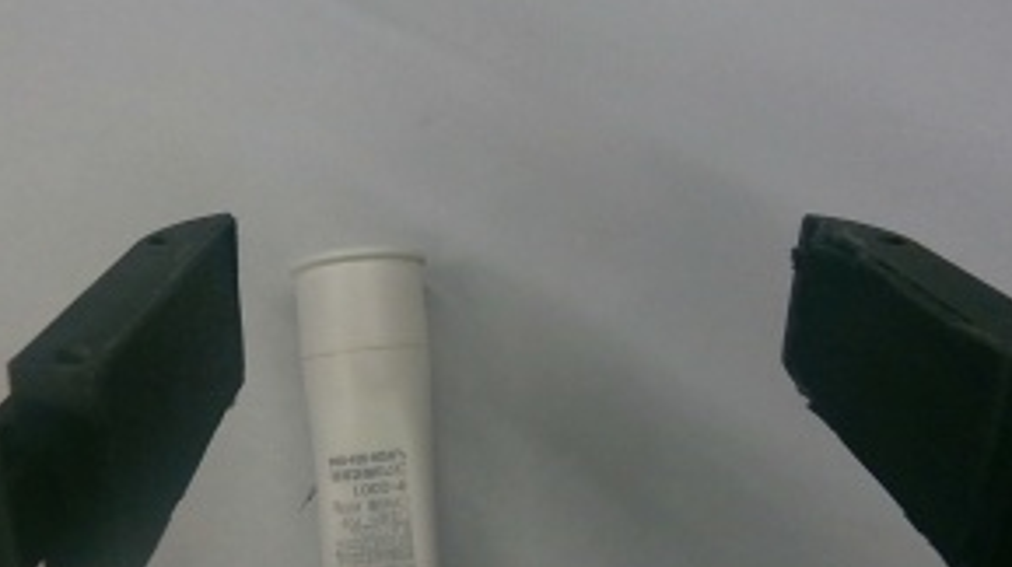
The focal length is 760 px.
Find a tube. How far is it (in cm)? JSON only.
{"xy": [362, 425], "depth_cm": 13.4}
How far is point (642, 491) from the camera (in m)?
0.15
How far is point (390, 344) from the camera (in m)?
0.14
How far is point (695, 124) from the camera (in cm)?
16.5
